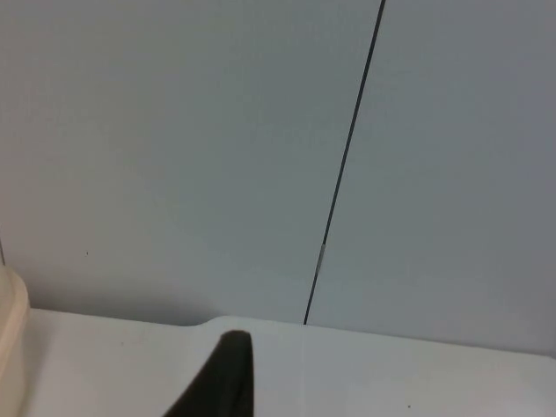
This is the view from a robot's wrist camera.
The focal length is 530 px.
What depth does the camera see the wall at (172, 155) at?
0.553 metres or so.
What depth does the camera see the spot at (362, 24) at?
0.461 metres or so.
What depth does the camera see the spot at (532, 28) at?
0.461 metres or so.
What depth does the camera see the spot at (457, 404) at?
0.635 metres or so.
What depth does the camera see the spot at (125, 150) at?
0.553 metres or so.
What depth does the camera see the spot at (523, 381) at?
0.678 metres or so.
